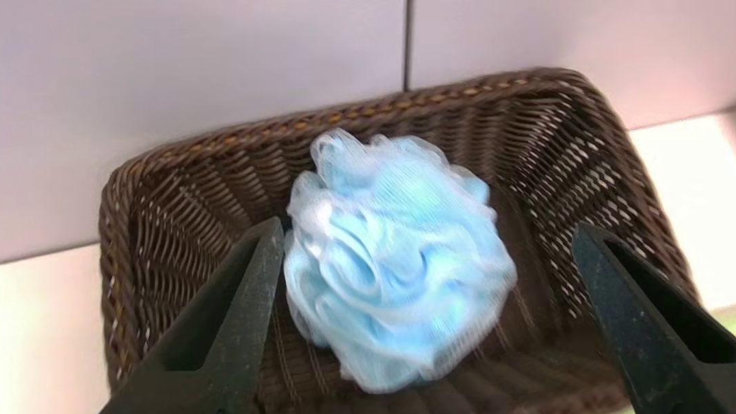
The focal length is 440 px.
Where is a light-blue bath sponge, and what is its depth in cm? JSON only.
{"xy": [393, 293], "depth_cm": 21.6}
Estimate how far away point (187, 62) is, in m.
0.204
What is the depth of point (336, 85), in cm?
24.1
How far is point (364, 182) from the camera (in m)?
0.217
